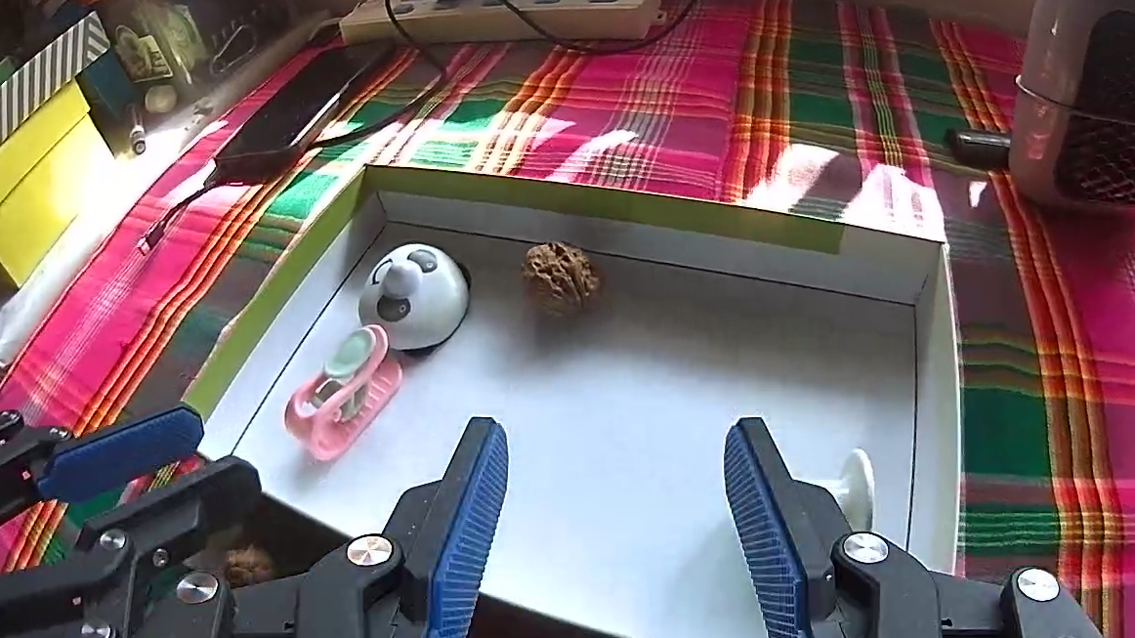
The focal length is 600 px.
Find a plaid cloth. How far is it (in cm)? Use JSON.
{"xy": [1111, 414], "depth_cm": 16.8}
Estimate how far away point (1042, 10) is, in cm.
19.5
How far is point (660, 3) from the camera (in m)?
0.424
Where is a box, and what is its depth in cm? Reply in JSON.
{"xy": [725, 313], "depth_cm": 21.9}
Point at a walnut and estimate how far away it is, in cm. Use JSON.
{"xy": [563, 277], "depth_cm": 20.9}
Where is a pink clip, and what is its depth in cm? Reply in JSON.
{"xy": [313, 414], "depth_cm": 17.9}
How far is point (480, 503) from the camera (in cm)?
9.7
